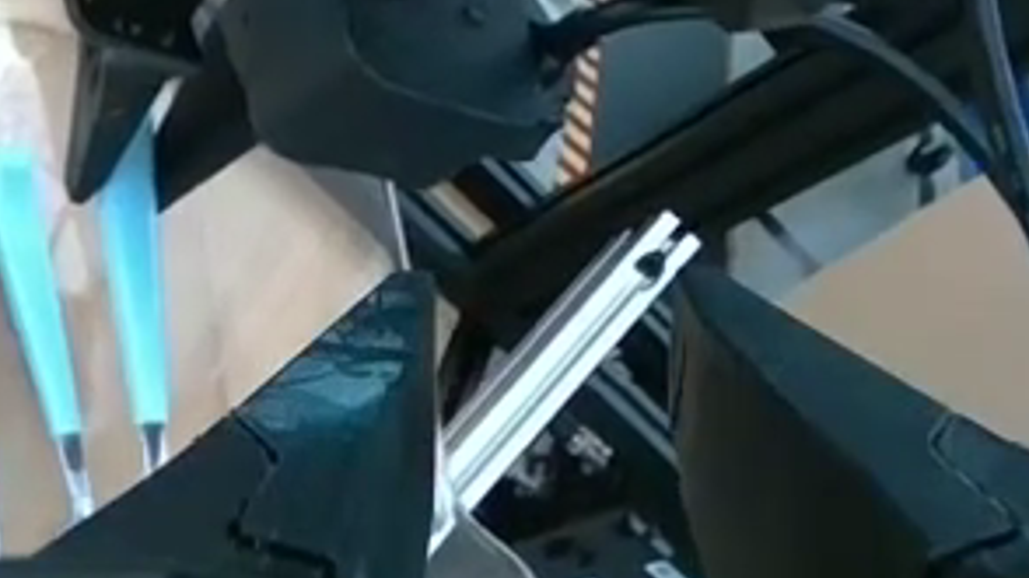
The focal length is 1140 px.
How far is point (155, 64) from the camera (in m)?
0.264
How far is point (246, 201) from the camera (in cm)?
41.9
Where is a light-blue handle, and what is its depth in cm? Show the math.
Position in the image: (15, 208)
Edges: (5, 150), (53, 436)
Apparent span = sqrt((53 - 5)**2 + (436 - 150)**2) = 290 px
Physical span ~ 8.7 cm
Depth = focal length * physical span / apparent span = 1140 * 8.7 / 290 = 34.2 cm
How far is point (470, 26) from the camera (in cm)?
22.1
